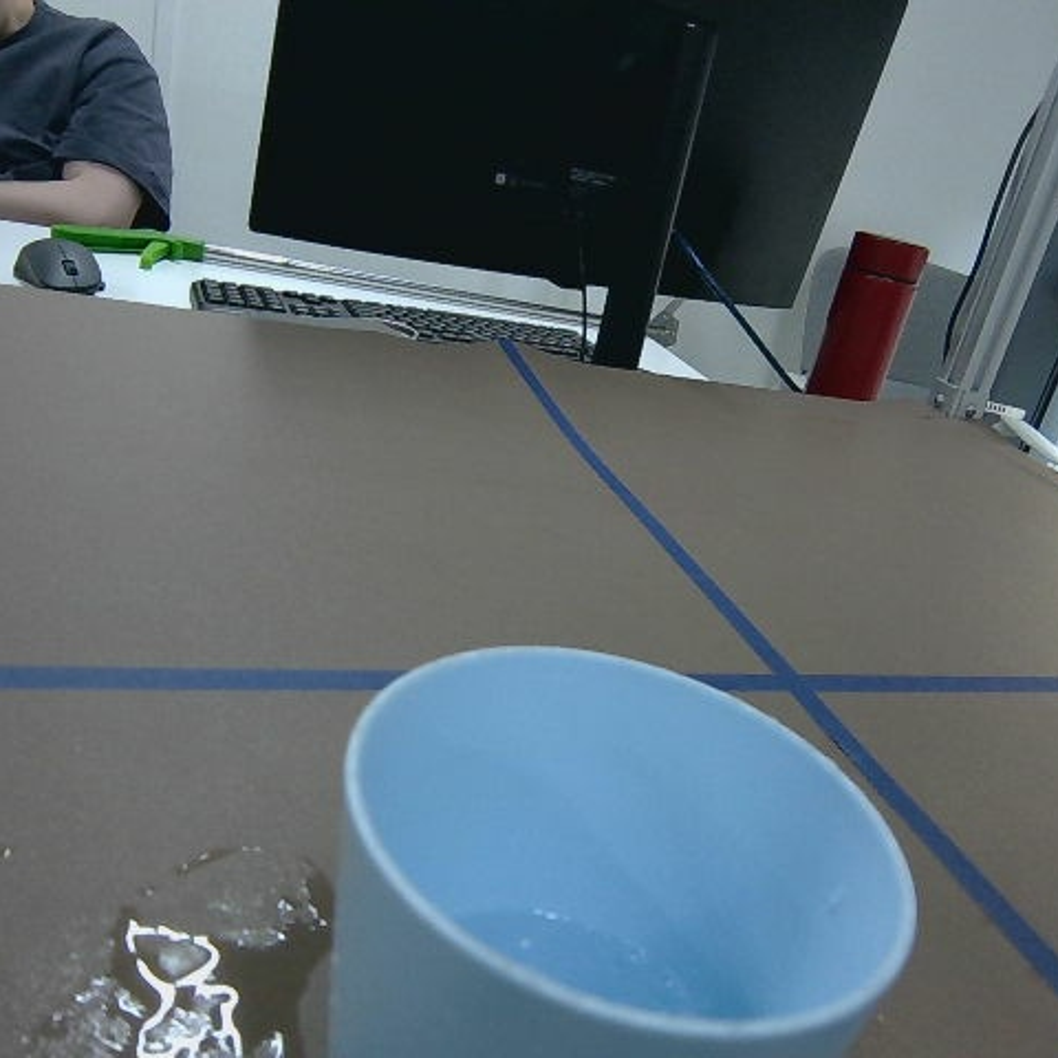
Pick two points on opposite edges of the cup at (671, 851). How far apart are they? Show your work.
Physical size ≈ 9.4 cm
Opposite edges: (342, 851), (900, 851)
Size in the image = 900 − 342 = 558 px
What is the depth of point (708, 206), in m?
0.891
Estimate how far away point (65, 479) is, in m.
0.381
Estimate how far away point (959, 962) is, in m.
0.250
